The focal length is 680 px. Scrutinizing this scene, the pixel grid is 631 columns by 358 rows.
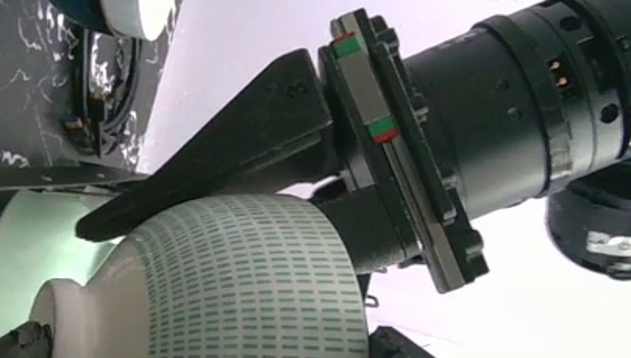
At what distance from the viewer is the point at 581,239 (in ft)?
0.890

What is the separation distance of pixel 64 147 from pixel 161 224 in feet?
1.416

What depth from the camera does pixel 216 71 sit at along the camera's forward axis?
83.2 cm

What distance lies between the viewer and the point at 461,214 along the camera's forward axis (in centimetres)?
18.6

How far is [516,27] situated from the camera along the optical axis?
21.6 cm

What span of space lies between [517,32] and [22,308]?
310 mm

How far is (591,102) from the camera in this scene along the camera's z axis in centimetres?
21.0

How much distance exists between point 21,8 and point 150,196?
0.310 metres

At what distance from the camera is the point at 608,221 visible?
0.258 meters

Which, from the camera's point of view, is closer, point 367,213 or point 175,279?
point 175,279

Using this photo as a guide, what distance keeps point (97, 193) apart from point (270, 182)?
26.5 cm

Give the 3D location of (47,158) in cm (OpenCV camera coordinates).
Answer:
(-20.8, -1.6, 51.0)

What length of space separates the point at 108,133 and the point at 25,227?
0.788ft

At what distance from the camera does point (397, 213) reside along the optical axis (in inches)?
7.08

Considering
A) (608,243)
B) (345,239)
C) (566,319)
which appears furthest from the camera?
(566,319)

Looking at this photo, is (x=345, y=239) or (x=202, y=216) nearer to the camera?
(x=202, y=216)

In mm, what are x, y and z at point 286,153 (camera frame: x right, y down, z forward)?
(-8, -7, 189)

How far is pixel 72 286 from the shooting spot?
141 mm

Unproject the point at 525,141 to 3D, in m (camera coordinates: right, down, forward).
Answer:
(0.061, -0.010, 0.209)

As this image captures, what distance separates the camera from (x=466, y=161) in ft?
0.678

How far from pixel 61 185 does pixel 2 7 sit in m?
0.132

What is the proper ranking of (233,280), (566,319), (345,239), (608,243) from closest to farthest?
(233,280), (345,239), (608,243), (566,319)
